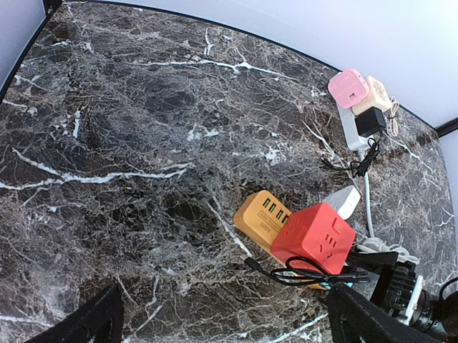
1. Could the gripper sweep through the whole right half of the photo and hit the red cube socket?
yes
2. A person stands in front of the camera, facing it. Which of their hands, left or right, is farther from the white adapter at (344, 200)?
right
